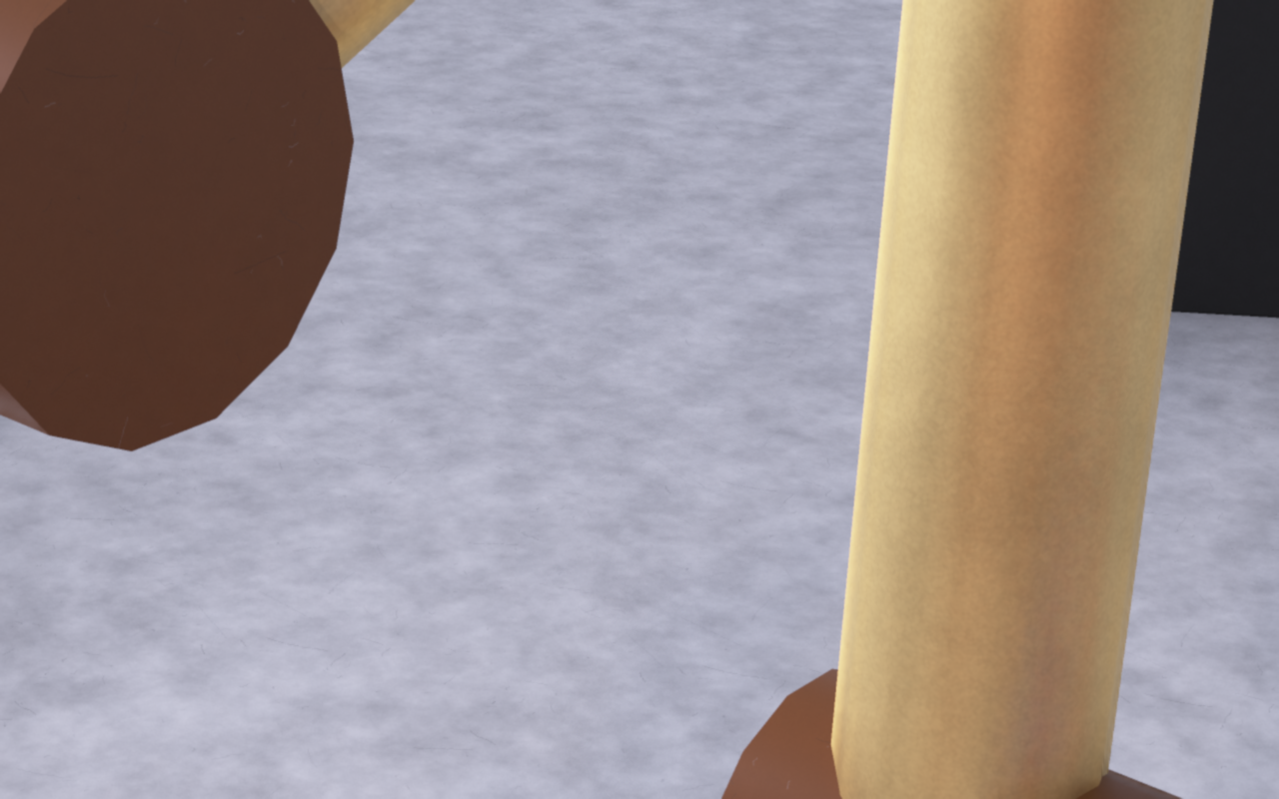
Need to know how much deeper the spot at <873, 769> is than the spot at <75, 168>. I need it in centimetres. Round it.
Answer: 15
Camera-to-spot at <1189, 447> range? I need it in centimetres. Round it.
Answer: 317
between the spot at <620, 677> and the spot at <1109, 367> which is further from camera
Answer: spot at <620, 677>
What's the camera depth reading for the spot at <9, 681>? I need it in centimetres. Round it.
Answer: 261
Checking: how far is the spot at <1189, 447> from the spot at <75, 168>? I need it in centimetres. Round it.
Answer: 293
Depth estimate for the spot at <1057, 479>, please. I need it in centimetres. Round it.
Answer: 44
